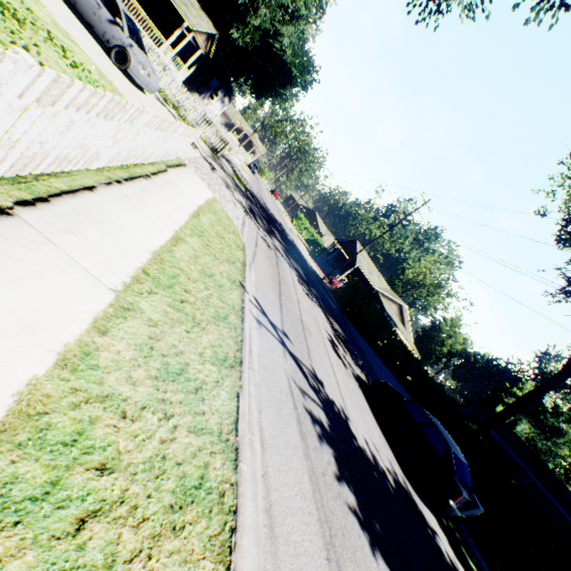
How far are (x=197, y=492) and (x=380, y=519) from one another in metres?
4.50

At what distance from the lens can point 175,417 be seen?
8.63ft

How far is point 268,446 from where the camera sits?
3.77 m

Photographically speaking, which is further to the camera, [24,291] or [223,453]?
[223,453]

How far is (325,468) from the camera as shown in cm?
464

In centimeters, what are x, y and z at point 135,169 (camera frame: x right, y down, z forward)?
(-298, -231, 567)

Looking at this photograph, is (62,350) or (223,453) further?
(223,453)

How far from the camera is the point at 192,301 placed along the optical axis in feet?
14.0

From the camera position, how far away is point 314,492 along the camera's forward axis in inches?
156

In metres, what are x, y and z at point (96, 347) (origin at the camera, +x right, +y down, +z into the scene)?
(-1.59, 0.52, 2.41)

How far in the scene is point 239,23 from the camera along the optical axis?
90.9 feet

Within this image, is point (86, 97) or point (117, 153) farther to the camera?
point (117, 153)

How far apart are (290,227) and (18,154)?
43.0 m

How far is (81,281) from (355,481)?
5538mm

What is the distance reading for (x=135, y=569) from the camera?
1686 millimetres

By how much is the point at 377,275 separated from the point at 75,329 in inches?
1755

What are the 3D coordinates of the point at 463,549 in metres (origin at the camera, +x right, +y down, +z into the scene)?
(5.19, 7.69, 8.33)

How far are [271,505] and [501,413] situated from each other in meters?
17.7

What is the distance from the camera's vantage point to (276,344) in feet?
21.0

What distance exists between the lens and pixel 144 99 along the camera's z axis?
11500 mm

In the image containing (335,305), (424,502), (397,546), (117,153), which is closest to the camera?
(117,153)

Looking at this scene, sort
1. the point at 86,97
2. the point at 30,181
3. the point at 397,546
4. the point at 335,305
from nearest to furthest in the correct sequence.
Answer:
the point at 86,97 < the point at 30,181 < the point at 397,546 < the point at 335,305

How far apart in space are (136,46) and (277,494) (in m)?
14.9
